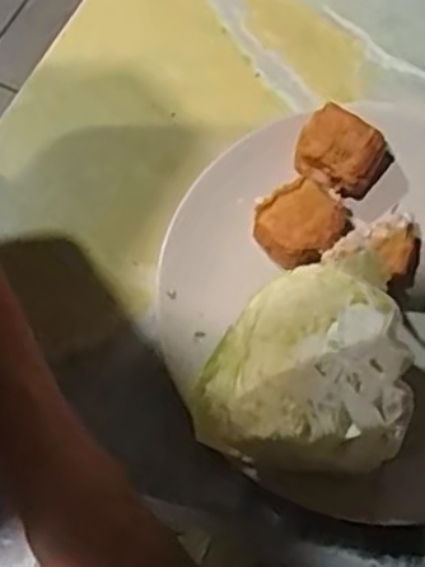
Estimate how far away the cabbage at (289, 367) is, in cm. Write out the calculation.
Edge pixels: (192, 396), (412, 395)
Real size ≈ 11.5 cm
Size in pixels = √((412 − 192)² + (396 − 395)²) = 220 px
Focal length ≈ 820 px
Distance from the camera = focal length × real size ÷ size in pixels = 820 × 11.5 ÷ 220 = 42.9 cm
